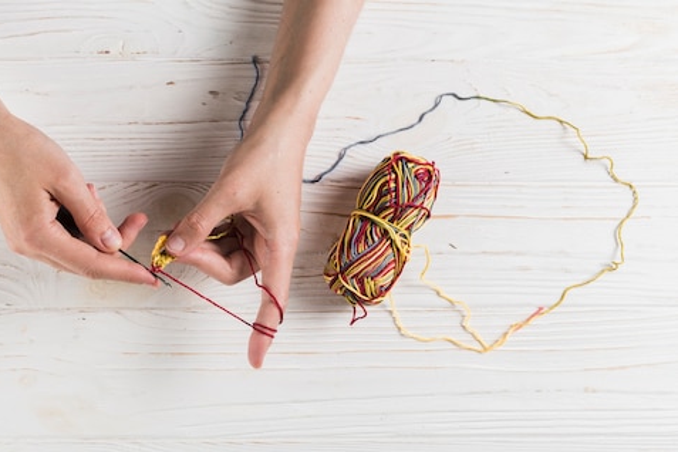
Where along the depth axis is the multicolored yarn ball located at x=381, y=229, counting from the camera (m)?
The depth is 0.894m.
